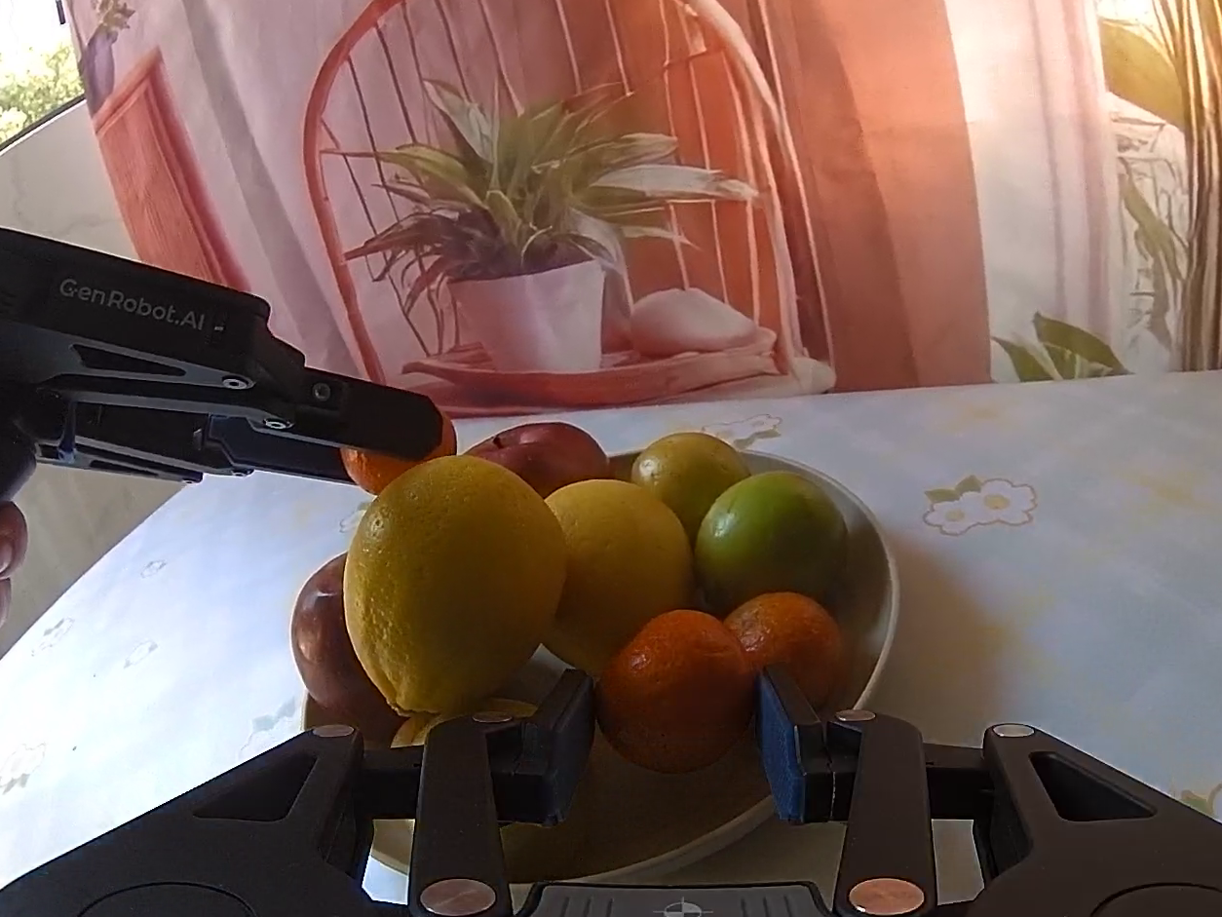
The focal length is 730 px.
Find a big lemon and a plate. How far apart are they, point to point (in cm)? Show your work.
Big lemon: at (455, 564), depth: about 15.9 cm
Plate: at (634, 823), depth: about 15.8 cm
Gap across the image: about 7.2 cm
Depth gap = 15.9 - 15.8 = 0.1 cm
Distance = sqrt(gap across the image^2 + depth gap^2) = sqrt(7.2^2 + 0.1^2) = 7.2 cm
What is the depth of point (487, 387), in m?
0.605
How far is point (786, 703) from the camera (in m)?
0.116
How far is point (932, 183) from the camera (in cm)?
40.4
